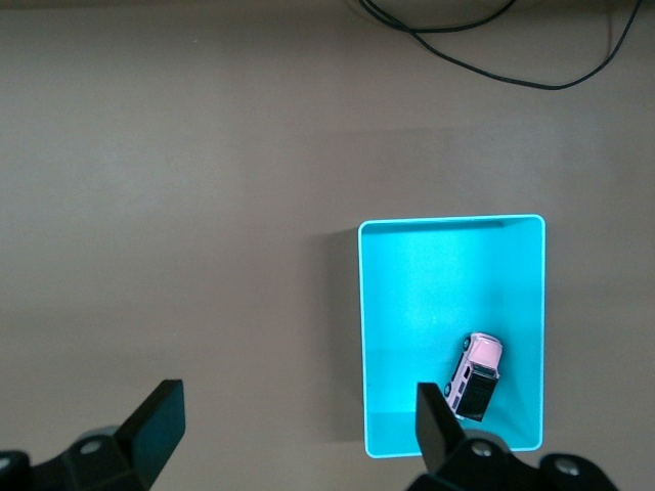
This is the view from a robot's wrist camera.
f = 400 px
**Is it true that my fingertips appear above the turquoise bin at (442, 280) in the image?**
No.

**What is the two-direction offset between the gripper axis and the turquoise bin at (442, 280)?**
17.7 cm right and 3.6 cm down.

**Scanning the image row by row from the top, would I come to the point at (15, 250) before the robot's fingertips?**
Yes.

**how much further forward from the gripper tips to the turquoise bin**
40.3 cm.

